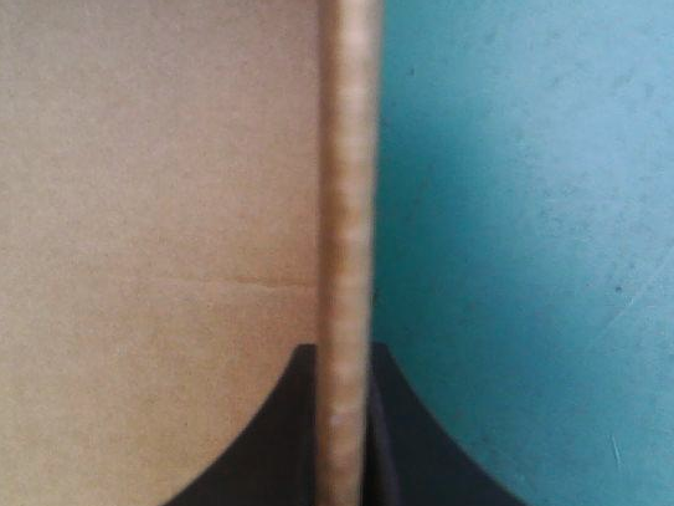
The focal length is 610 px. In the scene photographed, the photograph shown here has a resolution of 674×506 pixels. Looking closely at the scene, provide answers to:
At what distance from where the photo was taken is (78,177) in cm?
15.8

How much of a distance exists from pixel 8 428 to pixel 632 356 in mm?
200

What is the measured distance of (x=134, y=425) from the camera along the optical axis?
17.7 centimetres

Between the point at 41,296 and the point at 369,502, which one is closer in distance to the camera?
the point at 369,502

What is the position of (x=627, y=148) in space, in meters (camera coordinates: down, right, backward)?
(-0.037, 0.103, -0.218)

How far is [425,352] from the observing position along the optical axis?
9.39 inches

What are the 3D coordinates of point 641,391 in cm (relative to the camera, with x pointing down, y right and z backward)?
(4.7, 10.5, -21.5)

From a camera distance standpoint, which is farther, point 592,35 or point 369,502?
point 592,35

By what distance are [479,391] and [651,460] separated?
60mm

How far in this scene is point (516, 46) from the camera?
23.0cm

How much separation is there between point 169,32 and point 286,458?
0.11m

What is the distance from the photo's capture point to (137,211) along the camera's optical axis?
6.30 inches

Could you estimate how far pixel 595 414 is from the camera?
220mm

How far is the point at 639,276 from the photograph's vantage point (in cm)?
21.6

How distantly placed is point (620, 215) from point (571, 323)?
0.04 m

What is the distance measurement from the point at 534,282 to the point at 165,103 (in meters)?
0.14

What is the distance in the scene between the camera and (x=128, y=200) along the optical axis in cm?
15.9

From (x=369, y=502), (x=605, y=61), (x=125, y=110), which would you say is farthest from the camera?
(x=605, y=61)

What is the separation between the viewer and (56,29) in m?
0.15

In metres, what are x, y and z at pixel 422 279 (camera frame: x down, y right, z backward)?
(0.010, 0.033, -0.239)

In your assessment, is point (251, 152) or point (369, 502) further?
point (251, 152)

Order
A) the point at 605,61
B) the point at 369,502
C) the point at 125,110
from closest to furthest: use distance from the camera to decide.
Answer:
the point at 369,502 < the point at 125,110 < the point at 605,61

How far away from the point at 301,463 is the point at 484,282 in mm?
165
